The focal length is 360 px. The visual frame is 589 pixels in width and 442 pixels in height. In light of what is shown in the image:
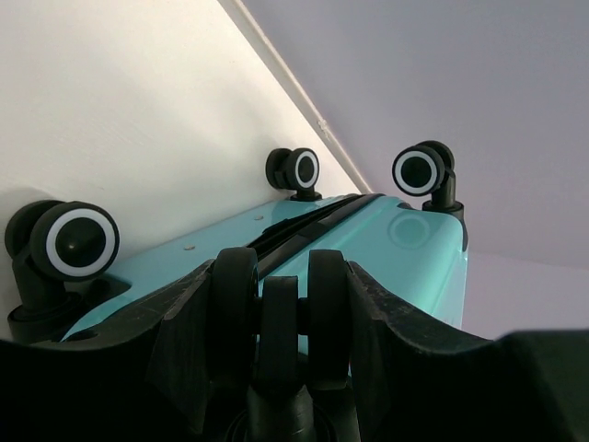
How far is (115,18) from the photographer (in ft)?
0.94

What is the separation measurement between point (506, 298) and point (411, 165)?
1.989 ft

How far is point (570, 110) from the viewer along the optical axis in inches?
16.11

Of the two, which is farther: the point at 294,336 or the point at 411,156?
the point at 411,156

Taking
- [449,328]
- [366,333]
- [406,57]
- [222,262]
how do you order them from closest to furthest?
[449,328] → [366,333] → [222,262] → [406,57]

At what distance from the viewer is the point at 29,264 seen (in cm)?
23.9

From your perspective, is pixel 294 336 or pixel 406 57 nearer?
pixel 294 336

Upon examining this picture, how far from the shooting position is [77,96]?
0.884 ft

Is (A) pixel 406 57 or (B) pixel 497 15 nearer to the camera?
(B) pixel 497 15

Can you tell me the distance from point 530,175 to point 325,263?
55.8 centimetres

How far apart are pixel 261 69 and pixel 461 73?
0.23 metres

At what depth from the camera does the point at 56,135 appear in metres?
0.26

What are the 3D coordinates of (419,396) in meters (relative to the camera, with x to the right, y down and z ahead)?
(0.021, 0.029, 0.061)

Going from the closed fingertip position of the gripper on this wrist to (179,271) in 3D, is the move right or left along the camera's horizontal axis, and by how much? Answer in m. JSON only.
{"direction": "left", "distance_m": 0.083}

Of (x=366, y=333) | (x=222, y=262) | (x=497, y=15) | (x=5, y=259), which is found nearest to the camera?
(x=366, y=333)

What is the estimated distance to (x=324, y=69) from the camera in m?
0.47

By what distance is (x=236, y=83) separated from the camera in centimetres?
40.3

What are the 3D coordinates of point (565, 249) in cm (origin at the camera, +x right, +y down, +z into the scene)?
(55.8, 4.7, 74.1)

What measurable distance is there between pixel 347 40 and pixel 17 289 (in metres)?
0.40

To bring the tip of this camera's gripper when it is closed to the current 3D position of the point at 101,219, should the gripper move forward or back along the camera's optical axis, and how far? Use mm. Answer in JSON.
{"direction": "forward", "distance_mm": 116}

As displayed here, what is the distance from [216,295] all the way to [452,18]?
36.6 cm

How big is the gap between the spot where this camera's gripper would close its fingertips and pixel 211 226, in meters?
0.25

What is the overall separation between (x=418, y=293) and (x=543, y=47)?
288 millimetres

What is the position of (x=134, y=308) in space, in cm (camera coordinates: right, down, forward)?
(-4.2, 2.1, 9.2)

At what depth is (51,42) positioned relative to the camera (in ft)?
0.83

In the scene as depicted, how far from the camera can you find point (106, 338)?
0.07m

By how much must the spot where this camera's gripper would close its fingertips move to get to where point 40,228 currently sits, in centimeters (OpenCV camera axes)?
(-16.4, -1.5, 8.7)
